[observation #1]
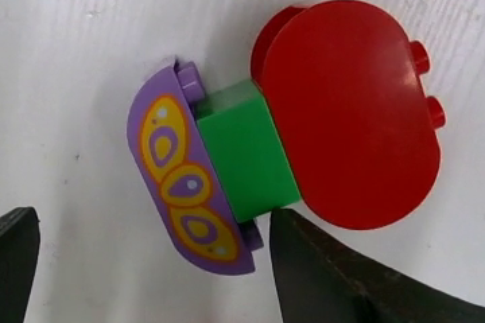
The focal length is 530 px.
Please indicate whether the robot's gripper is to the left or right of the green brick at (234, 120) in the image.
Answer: left
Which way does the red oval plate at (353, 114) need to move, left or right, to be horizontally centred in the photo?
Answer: left
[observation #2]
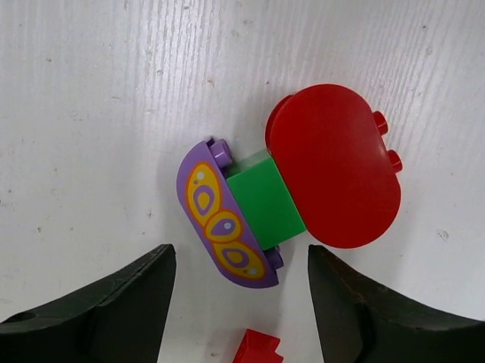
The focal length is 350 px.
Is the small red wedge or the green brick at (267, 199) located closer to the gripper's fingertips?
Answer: the green brick
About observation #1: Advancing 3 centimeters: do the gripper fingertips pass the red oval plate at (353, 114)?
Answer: yes
